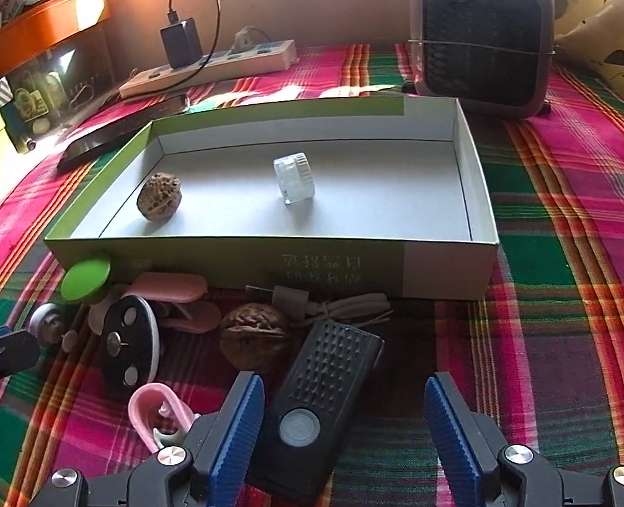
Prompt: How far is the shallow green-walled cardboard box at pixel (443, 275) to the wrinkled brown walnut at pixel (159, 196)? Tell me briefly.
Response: About 6.8 inches apart.

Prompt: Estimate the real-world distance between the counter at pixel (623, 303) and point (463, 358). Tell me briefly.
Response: Roughly 3.8 inches in a straight line.

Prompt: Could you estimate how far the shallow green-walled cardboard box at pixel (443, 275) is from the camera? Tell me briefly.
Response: It's about 5.9 inches away.

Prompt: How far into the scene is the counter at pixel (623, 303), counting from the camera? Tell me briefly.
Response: 5.6 inches or so.

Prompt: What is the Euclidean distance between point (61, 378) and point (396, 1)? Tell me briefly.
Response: Close to 23.5 inches.

